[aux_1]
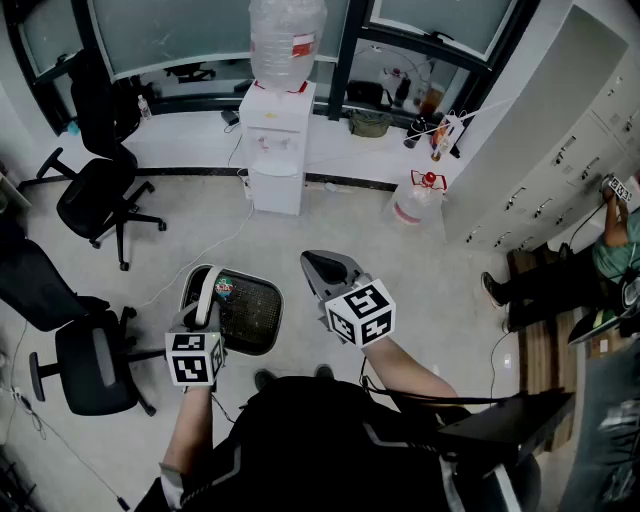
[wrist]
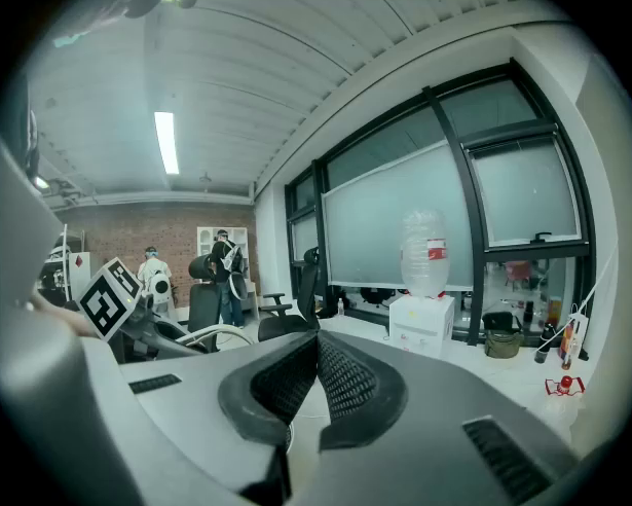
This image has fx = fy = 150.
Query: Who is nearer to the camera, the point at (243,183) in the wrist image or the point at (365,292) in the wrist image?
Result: point at (365,292) in the wrist image
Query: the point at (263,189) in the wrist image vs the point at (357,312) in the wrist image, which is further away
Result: point at (263,189) in the wrist image
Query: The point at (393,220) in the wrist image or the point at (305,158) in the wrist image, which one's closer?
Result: point at (393,220) in the wrist image
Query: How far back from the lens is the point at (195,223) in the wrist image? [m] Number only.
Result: 2.82
